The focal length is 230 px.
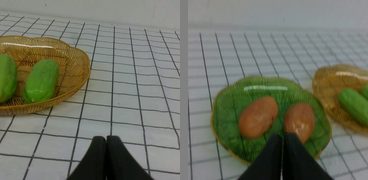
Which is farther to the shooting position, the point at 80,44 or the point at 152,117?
the point at 80,44

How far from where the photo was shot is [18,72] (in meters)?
0.448

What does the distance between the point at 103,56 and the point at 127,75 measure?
0.095 m

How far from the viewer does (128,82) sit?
44.7 centimetres

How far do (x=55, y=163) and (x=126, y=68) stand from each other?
285mm

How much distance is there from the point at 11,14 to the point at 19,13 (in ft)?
0.080

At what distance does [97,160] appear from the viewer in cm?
8.9

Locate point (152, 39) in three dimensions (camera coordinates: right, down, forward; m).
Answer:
(0.178, -0.145, 0.649)

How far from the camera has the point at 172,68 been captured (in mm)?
507

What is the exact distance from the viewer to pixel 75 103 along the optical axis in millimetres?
378

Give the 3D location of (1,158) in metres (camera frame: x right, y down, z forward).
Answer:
(-0.107, 0.083, 0.281)

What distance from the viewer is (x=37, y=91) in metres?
0.334

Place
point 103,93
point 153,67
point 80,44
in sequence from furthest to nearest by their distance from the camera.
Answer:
point 80,44
point 153,67
point 103,93

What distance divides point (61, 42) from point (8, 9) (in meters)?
0.372

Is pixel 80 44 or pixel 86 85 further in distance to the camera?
pixel 80 44

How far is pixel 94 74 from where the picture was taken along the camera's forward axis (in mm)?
464

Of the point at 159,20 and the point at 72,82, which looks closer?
the point at 72,82

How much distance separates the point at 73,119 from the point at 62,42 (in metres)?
0.207

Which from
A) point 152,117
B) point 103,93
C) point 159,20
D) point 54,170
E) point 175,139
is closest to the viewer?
point 54,170

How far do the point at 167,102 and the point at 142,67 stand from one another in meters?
0.133

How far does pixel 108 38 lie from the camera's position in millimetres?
634

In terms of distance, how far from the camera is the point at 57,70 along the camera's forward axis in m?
0.397

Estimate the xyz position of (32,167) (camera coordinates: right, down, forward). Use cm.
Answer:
(-6.8, 9.2, 27.1)
